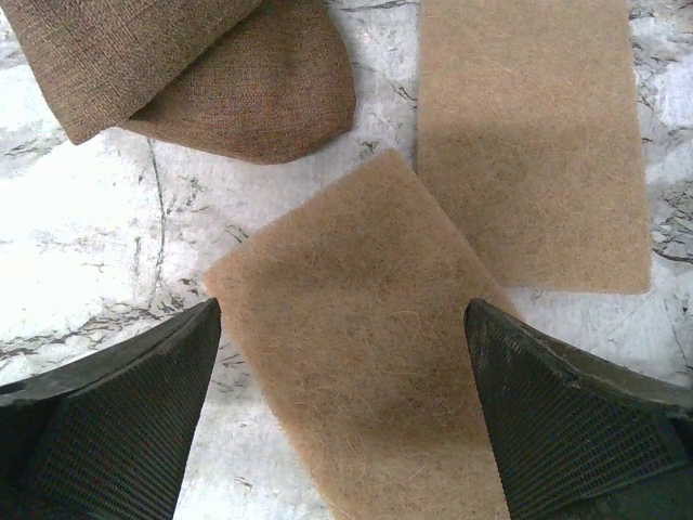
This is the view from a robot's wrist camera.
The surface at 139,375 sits 9.3 cm from the camera.
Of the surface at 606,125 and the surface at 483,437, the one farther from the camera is the surface at 606,125.
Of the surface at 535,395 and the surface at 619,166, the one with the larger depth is the surface at 619,166.
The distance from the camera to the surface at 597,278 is 17.6 cm.
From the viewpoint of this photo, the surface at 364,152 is 19.5 cm away.
